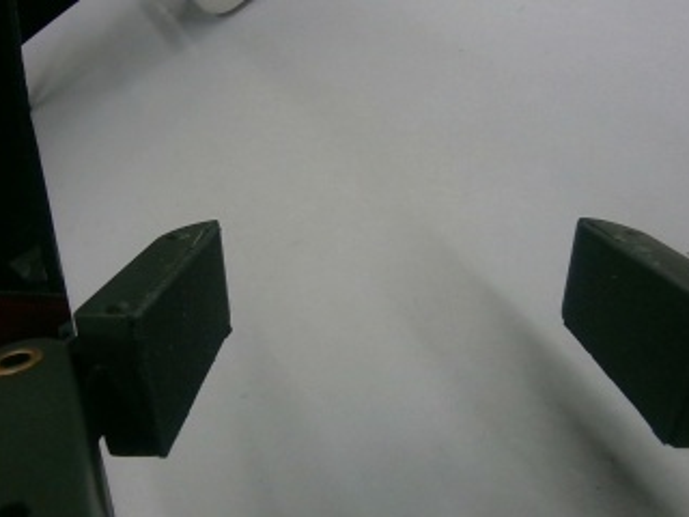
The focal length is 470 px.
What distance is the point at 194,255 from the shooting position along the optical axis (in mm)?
90

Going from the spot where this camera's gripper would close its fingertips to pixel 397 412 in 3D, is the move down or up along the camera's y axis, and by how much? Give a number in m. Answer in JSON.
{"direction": "down", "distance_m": 0.039}

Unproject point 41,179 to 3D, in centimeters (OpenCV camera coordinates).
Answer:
(-20.1, -5.2, 31.8)

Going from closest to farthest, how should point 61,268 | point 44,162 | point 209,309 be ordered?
point 209,309
point 61,268
point 44,162

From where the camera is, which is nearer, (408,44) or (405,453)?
(405,453)

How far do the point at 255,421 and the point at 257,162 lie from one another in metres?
0.123

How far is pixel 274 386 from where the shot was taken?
0.159 meters

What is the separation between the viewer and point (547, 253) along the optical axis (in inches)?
5.66

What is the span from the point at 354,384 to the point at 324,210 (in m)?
0.075

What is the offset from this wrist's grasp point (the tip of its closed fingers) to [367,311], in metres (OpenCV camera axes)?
(-0.006, 0.012, 0.047)

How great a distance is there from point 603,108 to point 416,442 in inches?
5.19

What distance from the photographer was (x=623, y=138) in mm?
154

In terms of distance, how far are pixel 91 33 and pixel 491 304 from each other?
1.462ft

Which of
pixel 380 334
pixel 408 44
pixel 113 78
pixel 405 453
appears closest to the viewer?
pixel 405 453

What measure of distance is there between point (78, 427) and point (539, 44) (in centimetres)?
20.8

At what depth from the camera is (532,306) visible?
0.137 m

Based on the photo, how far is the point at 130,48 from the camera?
1.203 ft

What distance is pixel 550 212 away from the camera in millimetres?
151

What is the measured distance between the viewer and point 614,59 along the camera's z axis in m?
0.172

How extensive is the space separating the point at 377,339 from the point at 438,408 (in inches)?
1.17

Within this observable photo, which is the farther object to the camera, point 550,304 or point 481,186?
point 481,186

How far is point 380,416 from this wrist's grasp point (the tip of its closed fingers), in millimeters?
49

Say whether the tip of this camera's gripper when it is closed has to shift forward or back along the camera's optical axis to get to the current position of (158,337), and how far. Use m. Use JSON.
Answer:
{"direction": "back", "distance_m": 0.037}

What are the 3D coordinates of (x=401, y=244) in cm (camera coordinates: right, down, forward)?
(2.1, -0.5, 16.8)

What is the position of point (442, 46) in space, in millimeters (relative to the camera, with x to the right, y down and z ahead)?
(46, -99, 216)

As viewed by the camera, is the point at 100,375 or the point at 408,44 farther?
the point at 408,44

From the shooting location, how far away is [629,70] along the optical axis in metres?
0.167
